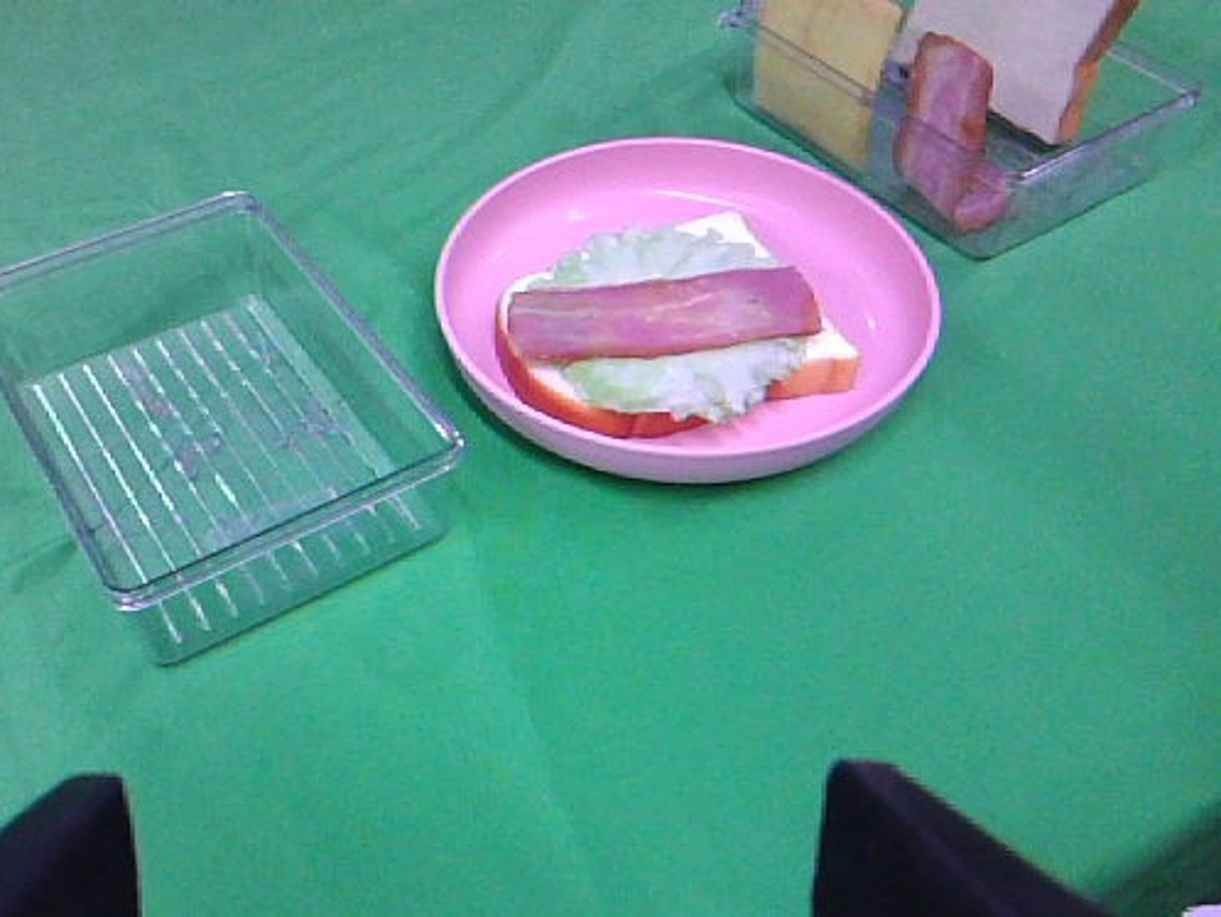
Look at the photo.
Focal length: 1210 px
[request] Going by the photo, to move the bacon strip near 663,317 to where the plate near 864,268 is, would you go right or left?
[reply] right
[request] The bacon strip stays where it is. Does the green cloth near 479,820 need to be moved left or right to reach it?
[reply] right
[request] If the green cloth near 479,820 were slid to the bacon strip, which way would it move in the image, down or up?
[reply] up
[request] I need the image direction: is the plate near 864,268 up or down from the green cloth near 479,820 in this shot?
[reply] up
